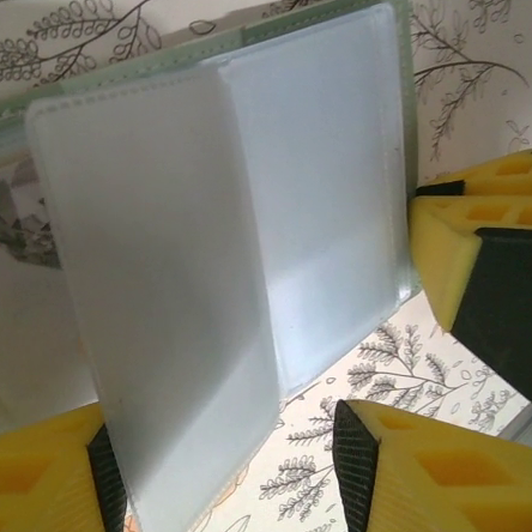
**Question:** In this wrist-cam shot, is the frosted sleeve at (x=162, y=300) on the left or the right side of the fingers?
**Answer:** Left.

**Question:** Along the gripper's pointing direction, would the frosted sleeve at (x=162, y=300) lie beyond a 2.2 centimeters advance?
**Answer:** No.

**Question:** up or down in the cam view to aim at the frosted sleeve at (x=162, y=300)
**Answer:** Up.

